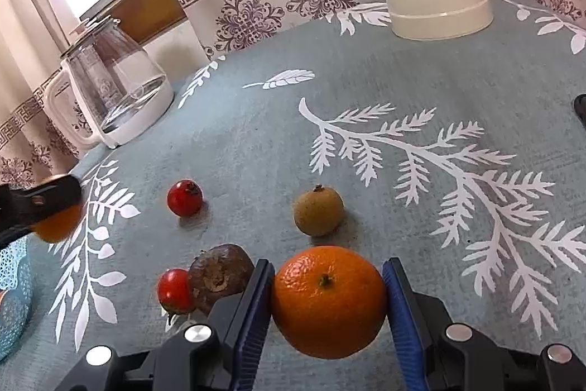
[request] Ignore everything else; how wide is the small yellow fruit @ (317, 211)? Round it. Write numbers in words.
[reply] three centimetres
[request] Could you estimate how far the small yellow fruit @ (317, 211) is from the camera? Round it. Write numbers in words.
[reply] nineteen centimetres
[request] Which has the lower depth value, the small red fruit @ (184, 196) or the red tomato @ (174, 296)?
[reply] the red tomato
